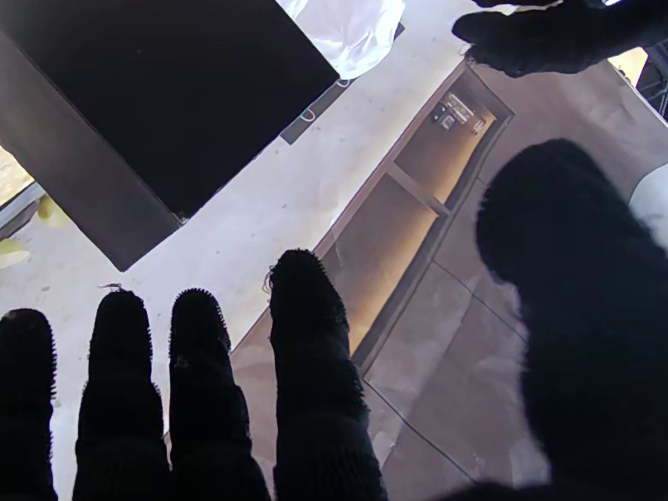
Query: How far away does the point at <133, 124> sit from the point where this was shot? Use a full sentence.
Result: The point at <133, 124> sits 19.4 cm from the camera.
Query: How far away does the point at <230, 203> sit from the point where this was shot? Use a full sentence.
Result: The point at <230, 203> sits 61.1 cm from the camera.
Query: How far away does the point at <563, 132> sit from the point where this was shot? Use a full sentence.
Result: The point at <563, 132> sits 100.9 cm from the camera.
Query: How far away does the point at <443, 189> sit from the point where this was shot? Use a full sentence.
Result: The point at <443, 189> sits 81.2 cm from the camera.
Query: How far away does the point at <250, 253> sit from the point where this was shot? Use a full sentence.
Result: The point at <250, 253> sits 60.3 cm from the camera.
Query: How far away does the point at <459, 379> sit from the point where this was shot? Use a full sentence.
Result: The point at <459, 379> sits 69.6 cm from the camera.
